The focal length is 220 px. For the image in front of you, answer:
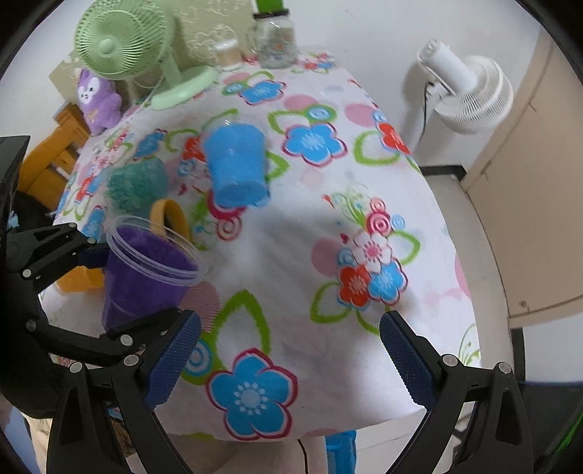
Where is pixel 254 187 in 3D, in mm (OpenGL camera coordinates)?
(-34, 58, -204)

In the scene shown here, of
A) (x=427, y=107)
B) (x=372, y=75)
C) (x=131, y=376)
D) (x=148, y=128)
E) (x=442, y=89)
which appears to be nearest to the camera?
(x=131, y=376)

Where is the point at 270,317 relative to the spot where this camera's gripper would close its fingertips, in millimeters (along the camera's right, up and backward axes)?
(-18, -24, -64)

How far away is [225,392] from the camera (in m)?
0.171

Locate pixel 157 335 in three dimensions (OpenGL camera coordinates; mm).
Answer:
(-80, -53, -112)

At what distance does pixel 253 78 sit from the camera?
348mm

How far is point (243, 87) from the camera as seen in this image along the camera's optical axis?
33.8cm

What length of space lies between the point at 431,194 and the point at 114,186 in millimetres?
378

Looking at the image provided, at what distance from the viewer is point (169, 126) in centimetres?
32.1

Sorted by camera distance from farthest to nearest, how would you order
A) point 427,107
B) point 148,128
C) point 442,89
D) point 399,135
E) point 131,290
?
point 399,135, point 427,107, point 442,89, point 148,128, point 131,290

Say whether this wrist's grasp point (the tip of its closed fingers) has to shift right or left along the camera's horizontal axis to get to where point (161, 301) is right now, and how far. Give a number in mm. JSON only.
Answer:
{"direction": "left", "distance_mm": 81}

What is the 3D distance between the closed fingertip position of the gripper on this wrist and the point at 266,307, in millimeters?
73

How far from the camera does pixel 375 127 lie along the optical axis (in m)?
0.266

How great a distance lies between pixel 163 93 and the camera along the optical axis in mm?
350

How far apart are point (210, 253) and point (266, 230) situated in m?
0.063

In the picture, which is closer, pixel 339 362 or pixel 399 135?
pixel 339 362

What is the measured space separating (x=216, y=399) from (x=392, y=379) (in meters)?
0.163

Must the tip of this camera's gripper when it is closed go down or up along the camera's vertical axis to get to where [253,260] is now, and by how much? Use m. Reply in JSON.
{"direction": "up", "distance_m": 0.026}

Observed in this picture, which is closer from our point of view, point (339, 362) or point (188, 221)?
point (339, 362)

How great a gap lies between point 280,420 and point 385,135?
0.354 m

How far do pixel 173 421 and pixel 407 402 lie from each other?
0.769 feet

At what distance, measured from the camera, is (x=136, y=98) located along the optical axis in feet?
1.367

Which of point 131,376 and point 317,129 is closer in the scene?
point 131,376

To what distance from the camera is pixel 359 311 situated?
187 millimetres

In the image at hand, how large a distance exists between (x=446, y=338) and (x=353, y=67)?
2.247ft

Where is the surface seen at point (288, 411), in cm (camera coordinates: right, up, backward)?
(-0.2, -14.3, -16.1)

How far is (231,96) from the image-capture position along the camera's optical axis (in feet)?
1.081
